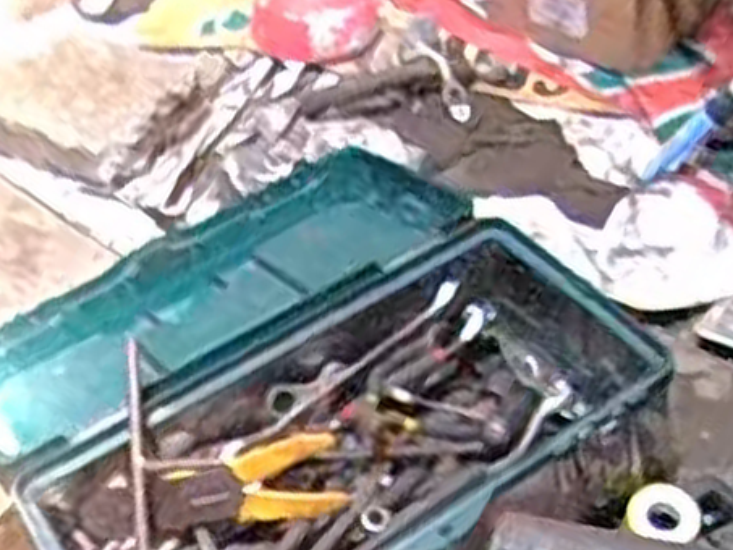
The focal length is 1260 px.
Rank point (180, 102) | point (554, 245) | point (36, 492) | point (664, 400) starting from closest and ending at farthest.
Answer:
point (36, 492)
point (664, 400)
point (554, 245)
point (180, 102)

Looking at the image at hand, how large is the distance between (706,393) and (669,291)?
11.7cm

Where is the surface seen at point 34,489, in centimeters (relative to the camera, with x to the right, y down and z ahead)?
(-23.7, 15.3, 90.7)

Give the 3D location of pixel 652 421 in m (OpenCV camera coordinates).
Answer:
(0.241, 0.123, 1.051)

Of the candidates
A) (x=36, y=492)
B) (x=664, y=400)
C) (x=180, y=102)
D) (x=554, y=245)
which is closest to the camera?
(x=36, y=492)

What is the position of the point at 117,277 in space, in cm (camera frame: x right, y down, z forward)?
(-22.7, 0.2, 116.4)

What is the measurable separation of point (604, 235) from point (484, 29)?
36.0 cm

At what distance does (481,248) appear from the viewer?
1.015 meters

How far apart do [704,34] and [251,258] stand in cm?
57.1

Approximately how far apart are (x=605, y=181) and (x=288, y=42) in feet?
1.286

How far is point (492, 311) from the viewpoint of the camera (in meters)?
1.052

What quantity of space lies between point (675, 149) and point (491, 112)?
0.647ft

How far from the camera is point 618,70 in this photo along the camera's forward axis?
137.2 centimetres

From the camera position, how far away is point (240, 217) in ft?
3.978

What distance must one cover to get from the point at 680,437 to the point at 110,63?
73.8 cm

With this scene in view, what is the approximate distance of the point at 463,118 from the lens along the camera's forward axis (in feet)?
4.329

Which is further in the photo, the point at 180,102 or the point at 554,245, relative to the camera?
the point at 180,102

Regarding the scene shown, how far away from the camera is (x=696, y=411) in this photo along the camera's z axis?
3.489 ft

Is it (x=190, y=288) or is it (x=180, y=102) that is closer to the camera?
(x=190, y=288)

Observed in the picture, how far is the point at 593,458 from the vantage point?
891mm

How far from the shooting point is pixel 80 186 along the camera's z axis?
1314 millimetres

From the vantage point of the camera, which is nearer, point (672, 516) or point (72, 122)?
point (672, 516)

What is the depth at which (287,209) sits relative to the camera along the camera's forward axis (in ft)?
3.969
